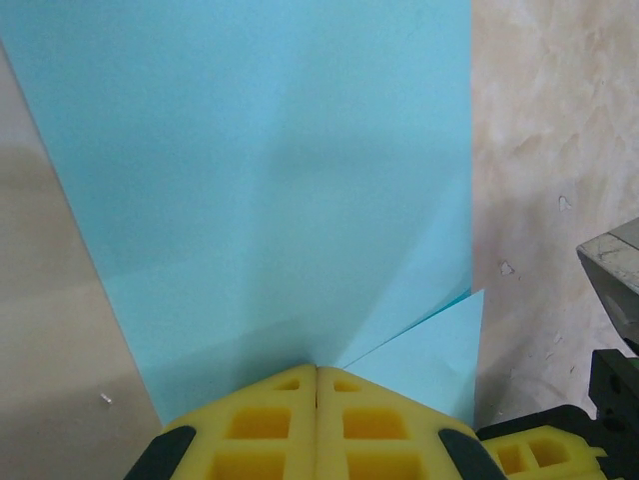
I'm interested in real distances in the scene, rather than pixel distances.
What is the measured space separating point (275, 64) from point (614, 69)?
0.628 ft

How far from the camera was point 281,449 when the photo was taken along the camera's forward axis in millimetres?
59

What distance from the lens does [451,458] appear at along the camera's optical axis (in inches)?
2.22

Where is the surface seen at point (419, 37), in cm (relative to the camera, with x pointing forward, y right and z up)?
(9.8, 2.7, 5.1)

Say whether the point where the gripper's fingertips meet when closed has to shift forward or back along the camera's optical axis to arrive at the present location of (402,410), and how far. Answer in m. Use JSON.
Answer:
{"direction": "back", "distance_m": 0.023}

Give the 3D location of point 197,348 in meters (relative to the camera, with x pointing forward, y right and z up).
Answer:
(0.075, -0.022, -0.020)

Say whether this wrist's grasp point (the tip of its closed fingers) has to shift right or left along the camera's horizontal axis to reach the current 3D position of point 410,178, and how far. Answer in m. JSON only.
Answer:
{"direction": "right", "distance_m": 0.025}

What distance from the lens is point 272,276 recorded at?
3.27 inches

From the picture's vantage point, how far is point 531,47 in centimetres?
13.3

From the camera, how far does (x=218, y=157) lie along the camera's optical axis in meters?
0.07

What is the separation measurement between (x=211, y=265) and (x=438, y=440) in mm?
49

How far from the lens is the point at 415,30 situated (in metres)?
0.10

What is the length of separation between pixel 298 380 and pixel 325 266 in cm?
2.6

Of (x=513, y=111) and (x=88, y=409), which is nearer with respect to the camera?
(x=88, y=409)

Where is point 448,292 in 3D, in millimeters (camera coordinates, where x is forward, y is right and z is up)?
(127, 44, -16)

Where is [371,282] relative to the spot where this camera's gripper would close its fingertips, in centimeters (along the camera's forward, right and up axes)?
(0.9, 1.5, 2.4)

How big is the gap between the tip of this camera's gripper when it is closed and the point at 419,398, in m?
0.05

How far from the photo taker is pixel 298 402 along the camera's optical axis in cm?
7.3

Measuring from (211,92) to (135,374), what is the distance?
0.167 ft

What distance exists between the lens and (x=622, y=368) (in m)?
0.14

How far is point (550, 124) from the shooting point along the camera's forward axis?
0.15m

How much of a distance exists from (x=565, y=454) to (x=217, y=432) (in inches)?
4.72

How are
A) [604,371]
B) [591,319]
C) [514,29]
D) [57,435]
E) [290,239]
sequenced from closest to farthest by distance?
[57,435], [290,239], [514,29], [604,371], [591,319]

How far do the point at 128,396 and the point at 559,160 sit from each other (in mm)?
177

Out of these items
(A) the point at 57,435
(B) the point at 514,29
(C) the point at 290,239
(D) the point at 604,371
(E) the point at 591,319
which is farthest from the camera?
(E) the point at 591,319

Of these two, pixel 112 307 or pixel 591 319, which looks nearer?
pixel 112 307
